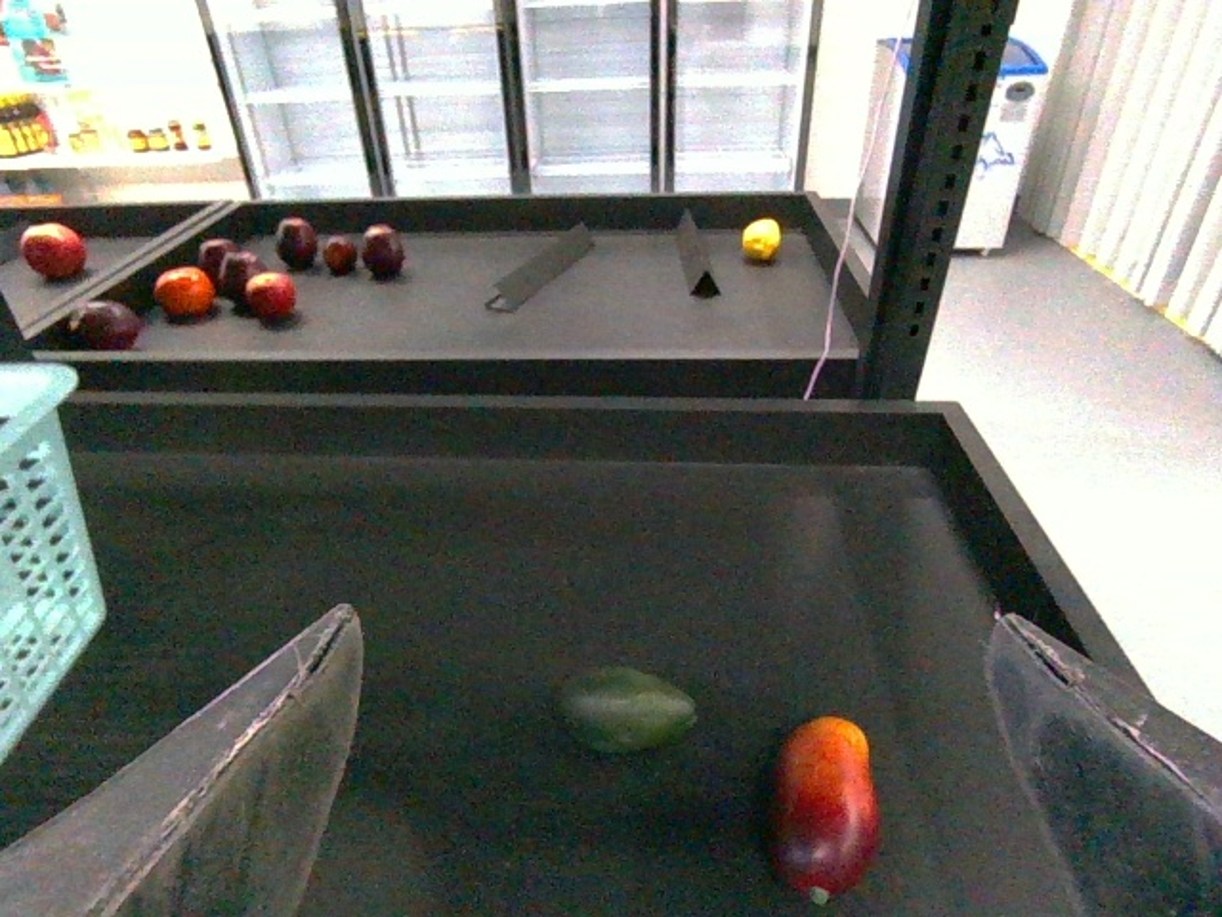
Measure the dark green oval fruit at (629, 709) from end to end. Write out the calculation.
Real size ≈ 9.3 cm
Edge pixels: (562, 709), (694, 709)
Size in the image = 694 − 562 = 132 px
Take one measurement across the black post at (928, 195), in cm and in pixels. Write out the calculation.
Real size ≈ 7.2 cm
Edge pixels: (889, 185), (963, 204)
Size in the image = √((963 − 889)² + (204 − 185)²) = 76 px
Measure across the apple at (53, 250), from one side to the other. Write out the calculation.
Real size ≈ 10.1 cm
Edge pixels: (53, 224), (53, 277)
Size in the image = 277 − 224 = 53 px
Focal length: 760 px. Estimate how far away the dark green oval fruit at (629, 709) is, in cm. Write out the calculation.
Depth = focal length × real size / size in the image = 760 × 9.3 / 132 = 53.5 cm
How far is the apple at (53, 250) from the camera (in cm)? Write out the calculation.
Depth = focal length × real size / size in the image = 760 × 10.1 / 53 = 144.8 cm
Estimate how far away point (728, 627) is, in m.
0.65
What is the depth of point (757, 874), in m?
0.47
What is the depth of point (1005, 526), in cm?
67.0
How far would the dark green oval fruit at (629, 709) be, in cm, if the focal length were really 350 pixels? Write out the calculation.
Depth = focal length × real size / size in the image = 350 × 9.3 / 132 = 24.7 cm
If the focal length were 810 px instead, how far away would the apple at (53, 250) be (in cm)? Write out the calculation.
Depth = focal length × real size / size in the image = 810 × 10.1 / 53 = 154.4 cm
